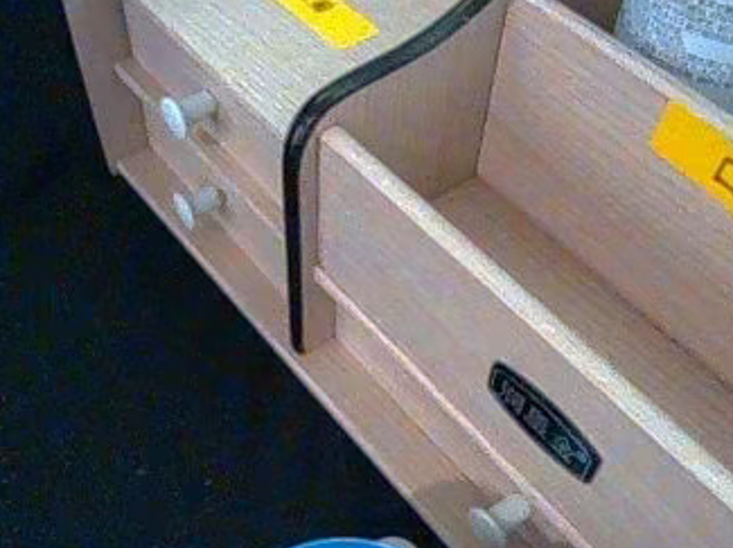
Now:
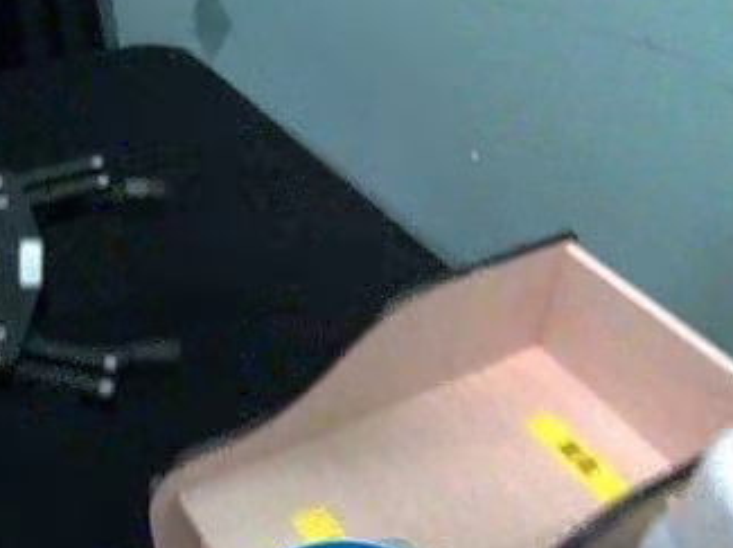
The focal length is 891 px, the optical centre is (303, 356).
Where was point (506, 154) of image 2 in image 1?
out of view
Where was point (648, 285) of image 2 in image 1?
out of view
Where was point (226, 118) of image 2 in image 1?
out of view
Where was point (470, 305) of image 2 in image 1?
out of view
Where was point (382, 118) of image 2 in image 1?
out of view
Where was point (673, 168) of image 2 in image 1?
out of view
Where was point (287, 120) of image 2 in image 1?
out of view
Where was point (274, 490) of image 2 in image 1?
out of view
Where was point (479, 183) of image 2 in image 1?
out of view
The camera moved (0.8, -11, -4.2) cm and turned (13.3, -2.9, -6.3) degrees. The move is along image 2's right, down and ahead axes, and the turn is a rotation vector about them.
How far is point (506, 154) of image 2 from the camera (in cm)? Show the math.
In image 1: out of view, so can't triangulate
Depth ≈ 50.4 cm
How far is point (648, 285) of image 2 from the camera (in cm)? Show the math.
In image 1: out of view, so can't triangulate
Depth ≈ 44.6 cm
